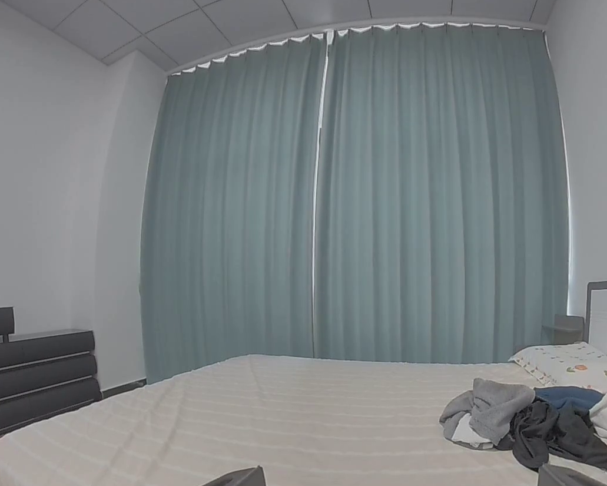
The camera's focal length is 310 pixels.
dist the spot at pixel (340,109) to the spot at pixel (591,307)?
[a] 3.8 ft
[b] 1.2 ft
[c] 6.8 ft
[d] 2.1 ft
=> c
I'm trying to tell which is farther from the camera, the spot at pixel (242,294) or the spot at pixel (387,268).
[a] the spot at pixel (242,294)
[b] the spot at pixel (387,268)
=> a
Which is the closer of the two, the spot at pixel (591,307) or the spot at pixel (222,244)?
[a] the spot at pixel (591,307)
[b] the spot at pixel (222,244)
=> a
